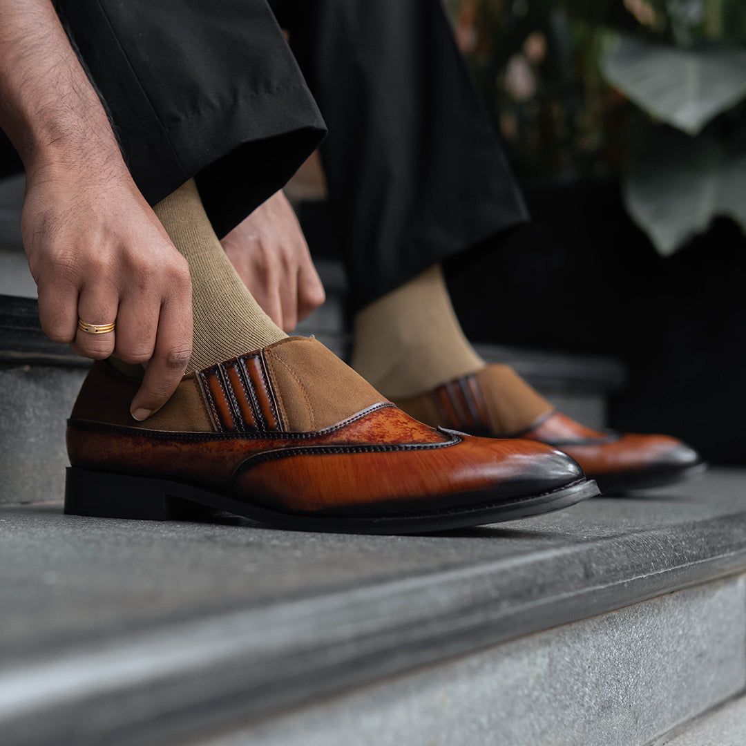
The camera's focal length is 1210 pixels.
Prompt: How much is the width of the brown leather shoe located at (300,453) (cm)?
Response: Something like 9.9 cm.

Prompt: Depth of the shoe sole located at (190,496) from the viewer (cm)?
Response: Looks like 66.9 cm.

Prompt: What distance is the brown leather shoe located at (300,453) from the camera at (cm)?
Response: About 63.5 cm from the camera.

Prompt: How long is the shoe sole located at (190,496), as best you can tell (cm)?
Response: It comes to about 28.5 cm.

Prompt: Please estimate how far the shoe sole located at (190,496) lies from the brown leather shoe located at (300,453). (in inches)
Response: Roughly 3.0 in.

